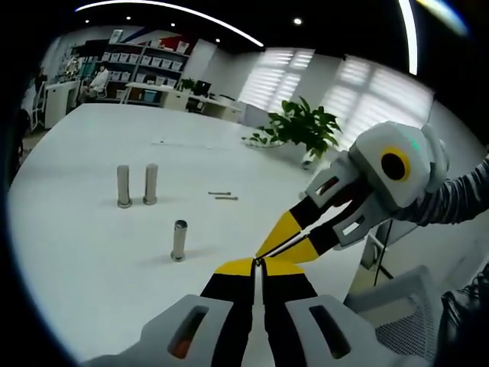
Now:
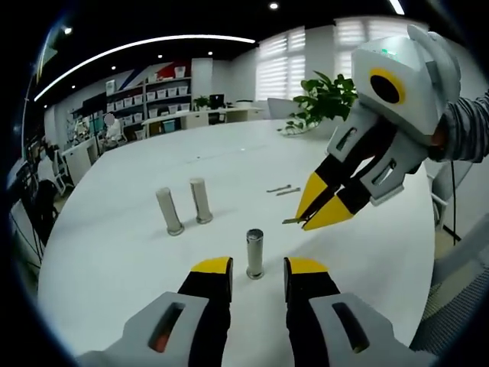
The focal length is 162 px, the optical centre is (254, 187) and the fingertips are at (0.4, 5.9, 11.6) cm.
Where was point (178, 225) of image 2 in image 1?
[127, 200]
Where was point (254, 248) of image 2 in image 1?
[178, 236]
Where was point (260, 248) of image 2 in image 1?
[184, 237]
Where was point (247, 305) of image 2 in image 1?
[168, 282]
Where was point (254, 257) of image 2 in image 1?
[177, 243]
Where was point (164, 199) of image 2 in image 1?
[122, 175]
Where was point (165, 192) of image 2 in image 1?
[125, 169]
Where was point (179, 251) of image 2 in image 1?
[122, 224]
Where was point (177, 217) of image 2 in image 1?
[128, 192]
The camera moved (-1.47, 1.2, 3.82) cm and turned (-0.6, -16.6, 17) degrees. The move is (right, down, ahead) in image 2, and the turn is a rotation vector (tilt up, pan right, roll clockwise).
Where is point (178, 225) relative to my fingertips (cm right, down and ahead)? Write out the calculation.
Match in image 1: (127, 200)
Lens distortion: too large to triangulate
Depth by eye ≈ 20.2 cm
Right of the camera ≈ -10.5 cm
Down from the camera ≈ 5.4 cm
Offset = (right, down, depth) - fingertips = (-10.5, 5.4, 20.2) - (0.4, 5.9, 11.6) = (-10.9, -0.5, 8.6) cm
Between the fingers? no
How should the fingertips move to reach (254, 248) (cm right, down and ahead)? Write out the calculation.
Match in image 1: (178, 236)
Lens distortion: too large to triangulate
Depth by eye ≈ 12.9 cm
Right of the camera ≈ 0.0 cm
Down from the camera ≈ 5.2 cm
Offset = (right, down, depth) - fingertips = (0.0, 5.2, 12.9) - (0.4, 5.9, 11.6) = (-0.4, -0.7, 1.3) cm
Between the fingers? maybe
